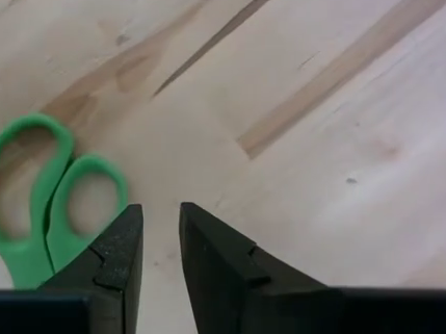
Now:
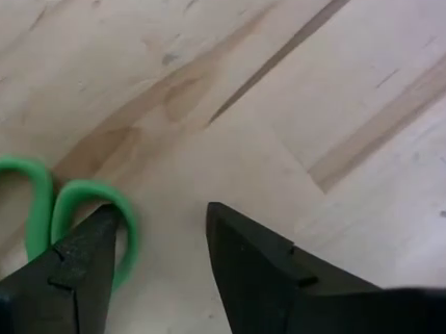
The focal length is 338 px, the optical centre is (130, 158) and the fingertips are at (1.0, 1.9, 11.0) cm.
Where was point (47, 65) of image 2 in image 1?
[19, 39]
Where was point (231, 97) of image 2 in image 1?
[174, 73]
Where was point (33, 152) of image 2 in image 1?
[6, 114]
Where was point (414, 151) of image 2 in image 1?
[326, 126]
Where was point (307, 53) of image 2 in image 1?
[237, 40]
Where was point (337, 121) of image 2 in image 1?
[262, 98]
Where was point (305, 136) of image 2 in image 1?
[235, 111]
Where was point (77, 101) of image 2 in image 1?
[44, 72]
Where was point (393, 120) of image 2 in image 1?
[310, 98]
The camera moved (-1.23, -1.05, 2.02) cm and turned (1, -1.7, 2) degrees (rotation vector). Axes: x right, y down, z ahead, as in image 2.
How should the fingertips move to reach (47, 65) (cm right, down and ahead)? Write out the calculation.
In image 1: (19, 39)
Lens distortion: small
Corrected for the turn = (19, 39) rotated by (-1, 1.7, -2) degrees = (27, 50)
Shift in x = 27 − 47 = -20 px
Pixels from centre = 27 − 130 = -103 px
Depth = (focal length × move right − pixels from centre × move ahead) / shift = (338 × (-1.23) − (-103) × 2.02) / (-20) = (-415.74 − (-208.06)) / (-20) = -207.68 / (-20) = 10.4 cm
Right of the camera = (x − centre x) × depth / focal length = (47 − 130) × 10.4 / 338 = -2.6 cm
Down from the camera = (y − centre y) × depth / focal length = (65 − 158) × 10.4 / 338 = -2.9 cm
From the fingertips = (right, down, depth) − fingertips = (-2.6, -2.9, 10.4) − (1.0, 1.9, 11.0) = (-3.6, -4.8, -0.6) cm
Between the fingers? no
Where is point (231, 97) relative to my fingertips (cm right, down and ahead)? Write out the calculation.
In image 1: (174, 73)
Lens distortion: small
Corrected for the turn = (174, 73) rotated by (-1, 1.7, -2) degrees = (181, 77)
Shift in x = 181 − 231 = -50 px
Pixels from centre = 181 − 130 = 51 px
Depth = (focal length × move right − pixels from centre × move ahead) / shift = (338 × (-1.23) − 51 × 2.02) / (-50) = (-415.74 − 103.02) / (-50) = -518.76 / (-50) = 10.4 cm
Right of the camera = (x − centre x) × depth / focal length = (231 − 130) × 10.4 / 338 = 3.1 cm
Down from the camera = (y − centre y) × depth / focal length = (97 − 158) × 10.4 / 338 = -1.9 cm
From the fingertips = (right, down, depth) − fingertips = (3.1, -1.9, 10.4) − (1.0, 1.9, 11.0) = (2.1, -3.8, -0.6) cm
Between the fingers? no
